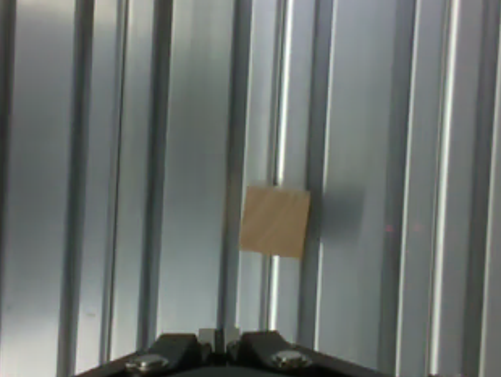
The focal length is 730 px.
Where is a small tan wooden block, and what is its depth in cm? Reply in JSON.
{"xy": [272, 235], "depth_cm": 33.5}
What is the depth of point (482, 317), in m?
0.355
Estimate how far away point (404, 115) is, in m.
0.356
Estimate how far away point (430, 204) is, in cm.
35.5
